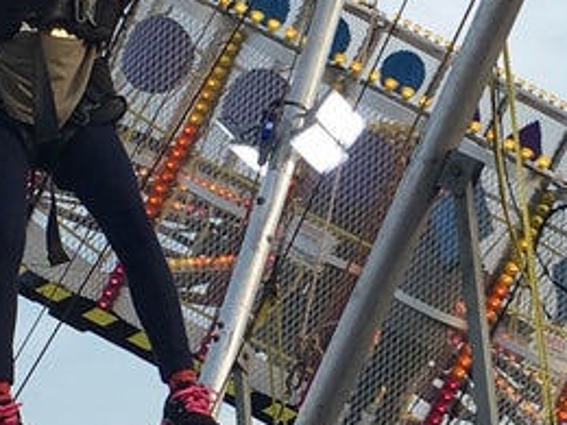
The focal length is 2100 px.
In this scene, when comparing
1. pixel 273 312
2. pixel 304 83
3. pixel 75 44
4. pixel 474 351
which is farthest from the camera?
pixel 273 312

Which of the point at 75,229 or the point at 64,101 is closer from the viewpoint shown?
the point at 64,101

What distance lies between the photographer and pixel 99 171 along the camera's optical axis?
4981mm

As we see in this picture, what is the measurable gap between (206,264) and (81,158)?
9.81 meters

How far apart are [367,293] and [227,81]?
27.3 ft

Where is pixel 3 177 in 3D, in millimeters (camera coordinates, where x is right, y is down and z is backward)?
(-640, -80, -4853)

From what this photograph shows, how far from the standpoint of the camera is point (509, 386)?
15.0 meters

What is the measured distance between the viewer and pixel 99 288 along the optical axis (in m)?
15.4

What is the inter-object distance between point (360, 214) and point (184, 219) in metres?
1.26

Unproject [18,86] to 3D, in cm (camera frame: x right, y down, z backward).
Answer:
(-61, -29, -488)

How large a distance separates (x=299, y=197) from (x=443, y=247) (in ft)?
3.60

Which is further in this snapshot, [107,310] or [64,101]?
[107,310]

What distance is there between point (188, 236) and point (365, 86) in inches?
65.3

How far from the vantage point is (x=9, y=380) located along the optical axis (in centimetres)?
479

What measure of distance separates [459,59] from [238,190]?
8445mm

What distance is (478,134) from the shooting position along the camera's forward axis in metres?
15.2

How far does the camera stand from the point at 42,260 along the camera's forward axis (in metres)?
14.9

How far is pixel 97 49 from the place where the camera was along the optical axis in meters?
4.98

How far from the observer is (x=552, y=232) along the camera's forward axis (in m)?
15.0

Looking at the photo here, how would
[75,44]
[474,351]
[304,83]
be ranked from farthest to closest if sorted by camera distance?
[304,83], [474,351], [75,44]

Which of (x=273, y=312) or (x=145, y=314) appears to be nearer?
(x=145, y=314)

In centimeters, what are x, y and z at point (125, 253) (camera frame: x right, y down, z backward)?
(-38, 10, -503)

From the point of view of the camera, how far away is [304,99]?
10.1m
